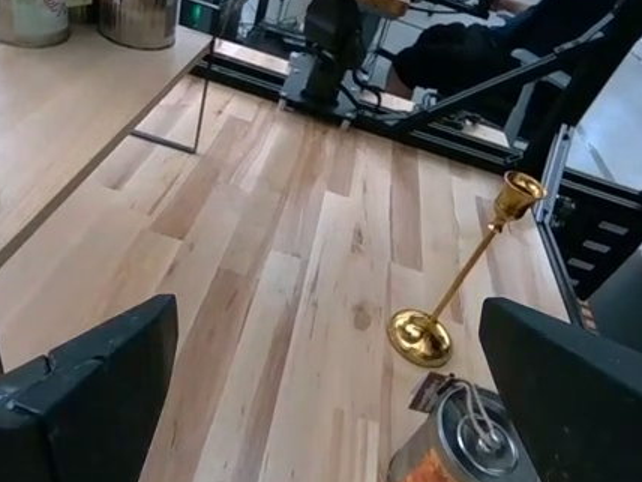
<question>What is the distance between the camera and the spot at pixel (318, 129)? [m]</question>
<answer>About 0.774 m.</answer>
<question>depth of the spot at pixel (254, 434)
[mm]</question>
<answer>Roughly 372 mm from the viewpoint.</answer>
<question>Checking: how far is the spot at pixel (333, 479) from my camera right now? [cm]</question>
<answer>I'd estimate 36.6 cm.</answer>
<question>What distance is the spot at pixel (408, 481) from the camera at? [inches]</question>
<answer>Roughly 13.7 in from the viewpoint.</answer>
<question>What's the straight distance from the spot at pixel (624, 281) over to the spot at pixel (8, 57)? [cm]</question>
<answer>Somewhere around 282.4 cm.</answer>
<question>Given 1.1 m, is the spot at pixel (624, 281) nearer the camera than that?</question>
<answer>no</answer>
